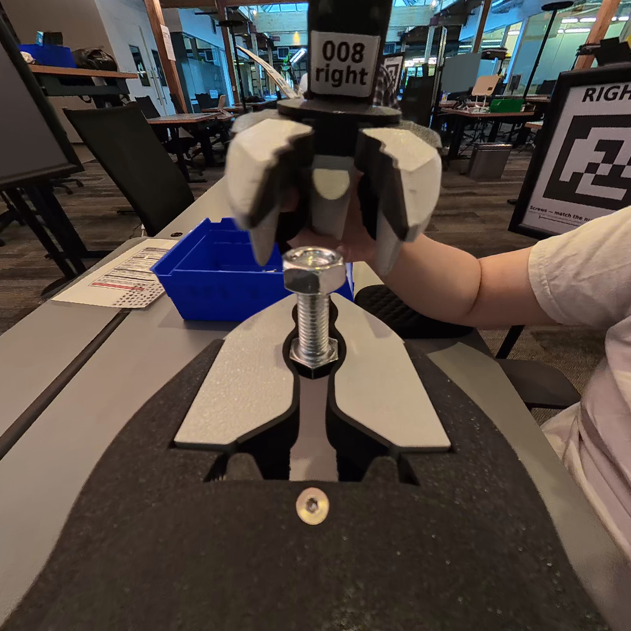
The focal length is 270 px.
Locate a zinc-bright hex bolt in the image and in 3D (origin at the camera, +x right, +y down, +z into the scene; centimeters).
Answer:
(313, 301), at (0.0, -0.4, 7.9)

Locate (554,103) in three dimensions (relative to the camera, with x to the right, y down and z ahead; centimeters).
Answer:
(47.5, -42.2, 53.6)

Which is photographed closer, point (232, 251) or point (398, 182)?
point (398, 182)

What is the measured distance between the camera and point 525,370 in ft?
1.634

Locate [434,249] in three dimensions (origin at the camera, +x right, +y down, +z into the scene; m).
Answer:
(0.138, -0.077, 0.314)

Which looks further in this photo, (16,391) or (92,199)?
(92,199)

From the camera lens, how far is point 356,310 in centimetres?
11.3

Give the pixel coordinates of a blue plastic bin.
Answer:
(215, 270)

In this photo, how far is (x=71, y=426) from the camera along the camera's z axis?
1.041 ft

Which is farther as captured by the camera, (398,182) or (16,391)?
(16,391)

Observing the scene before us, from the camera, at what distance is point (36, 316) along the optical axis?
477mm

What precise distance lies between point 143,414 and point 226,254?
1.832 ft

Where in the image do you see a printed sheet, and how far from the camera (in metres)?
[127,273], 0.581 metres

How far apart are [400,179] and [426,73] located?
21.680 ft

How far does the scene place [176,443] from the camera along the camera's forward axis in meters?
0.063

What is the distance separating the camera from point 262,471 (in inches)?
10.79

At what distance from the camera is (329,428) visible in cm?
7.5

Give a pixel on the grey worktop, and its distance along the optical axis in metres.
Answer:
(95, 358), 0.398 metres

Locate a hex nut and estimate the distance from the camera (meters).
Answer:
(313, 356), 0.089 meters

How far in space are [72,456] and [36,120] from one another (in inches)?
32.05

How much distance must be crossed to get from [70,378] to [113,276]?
279 millimetres

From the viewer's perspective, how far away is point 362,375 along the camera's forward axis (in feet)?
0.270
